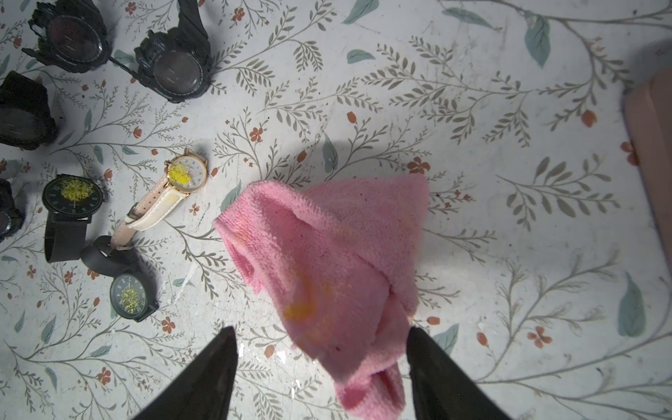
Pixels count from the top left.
Prompt: If I put my fingers on the right side of the cream-strapped gold watch at [185, 177], from the camera's view, are they between the cream-strapped gold watch at [185, 177] and the chunky black watch at [68, 25]?
Response: No.

Prompt: If the aim is to nudge the chunky black watch at [68, 25] so it ends up further from the cream-strapped gold watch at [185, 177], should the gripper contact the chunky black watch at [68, 25] on its right or left side from the camera's perspective?
Response: Right.

